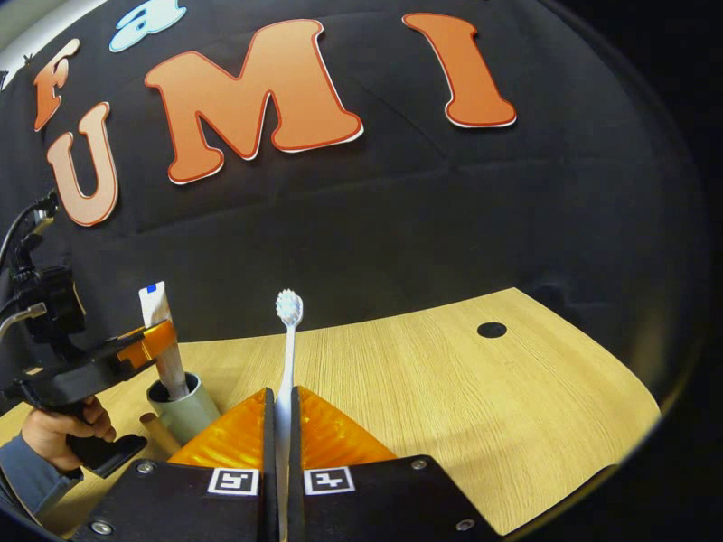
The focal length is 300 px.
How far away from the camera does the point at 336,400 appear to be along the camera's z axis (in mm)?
355

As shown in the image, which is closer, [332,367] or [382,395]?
[382,395]

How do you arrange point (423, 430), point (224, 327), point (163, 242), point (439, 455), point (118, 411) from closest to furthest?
point (439, 455) < point (423, 430) < point (118, 411) < point (163, 242) < point (224, 327)

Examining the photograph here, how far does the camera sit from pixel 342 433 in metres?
0.099

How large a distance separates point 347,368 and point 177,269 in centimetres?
40.6

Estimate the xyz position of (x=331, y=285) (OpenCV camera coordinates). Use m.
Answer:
(-0.055, 0.029, 0.533)

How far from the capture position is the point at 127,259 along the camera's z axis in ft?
1.602

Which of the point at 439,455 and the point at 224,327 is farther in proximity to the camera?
the point at 224,327

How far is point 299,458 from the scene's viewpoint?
0.078m

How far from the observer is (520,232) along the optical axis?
506 mm

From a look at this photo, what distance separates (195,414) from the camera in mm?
250

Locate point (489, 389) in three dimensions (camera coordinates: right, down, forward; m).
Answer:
(0.181, 0.171, 0.325)

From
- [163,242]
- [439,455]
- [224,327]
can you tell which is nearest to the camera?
[439,455]

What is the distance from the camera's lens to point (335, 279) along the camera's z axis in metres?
0.530

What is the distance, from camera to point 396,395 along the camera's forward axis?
0.350 metres

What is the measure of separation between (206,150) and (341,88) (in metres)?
0.266

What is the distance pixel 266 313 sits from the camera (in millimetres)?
550

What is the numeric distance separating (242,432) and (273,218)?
1.439 ft

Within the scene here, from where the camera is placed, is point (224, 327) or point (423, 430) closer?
point (423, 430)

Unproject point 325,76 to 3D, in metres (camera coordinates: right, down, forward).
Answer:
(-0.029, -0.358, 0.370)

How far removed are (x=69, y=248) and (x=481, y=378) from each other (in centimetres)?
95.3

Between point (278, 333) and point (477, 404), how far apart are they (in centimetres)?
41.9

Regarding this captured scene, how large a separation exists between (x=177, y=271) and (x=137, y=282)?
0.425ft
